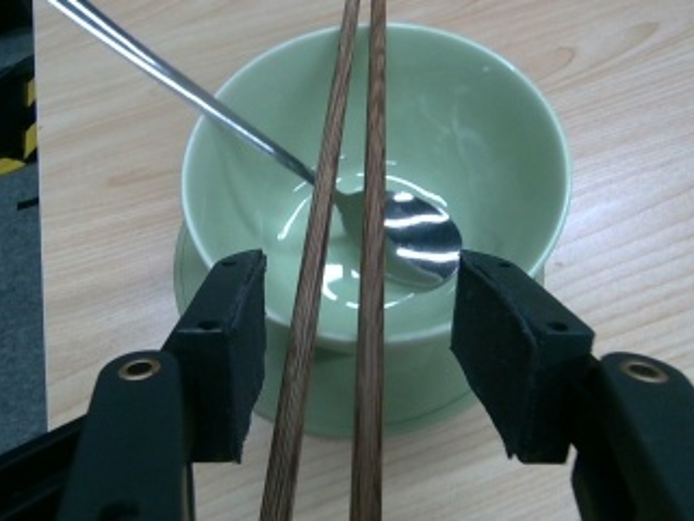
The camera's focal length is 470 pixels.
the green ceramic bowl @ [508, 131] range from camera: 169 millimeters.
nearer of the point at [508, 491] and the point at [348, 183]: The point at [508, 491].
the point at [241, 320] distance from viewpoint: 80 millimeters.
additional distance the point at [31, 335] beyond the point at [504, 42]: 586 millimeters.
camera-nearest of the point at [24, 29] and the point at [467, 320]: The point at [467, 320].
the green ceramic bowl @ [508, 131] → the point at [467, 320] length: 99 millimeters.
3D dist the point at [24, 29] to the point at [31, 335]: 901 millimeters.
